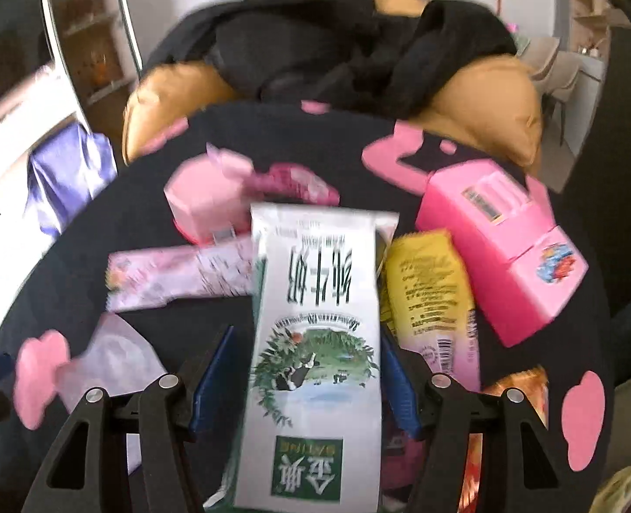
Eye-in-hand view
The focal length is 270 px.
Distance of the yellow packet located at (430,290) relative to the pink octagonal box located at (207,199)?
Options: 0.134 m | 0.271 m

0.134 m

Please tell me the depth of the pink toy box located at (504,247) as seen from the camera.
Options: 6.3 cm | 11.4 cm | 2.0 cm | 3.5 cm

11.4 cm

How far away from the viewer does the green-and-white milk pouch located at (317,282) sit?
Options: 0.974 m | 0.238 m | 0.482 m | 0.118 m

0.118 m

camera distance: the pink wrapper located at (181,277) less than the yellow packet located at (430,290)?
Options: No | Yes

No

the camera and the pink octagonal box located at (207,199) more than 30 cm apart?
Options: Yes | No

No

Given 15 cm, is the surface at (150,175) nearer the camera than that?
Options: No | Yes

No

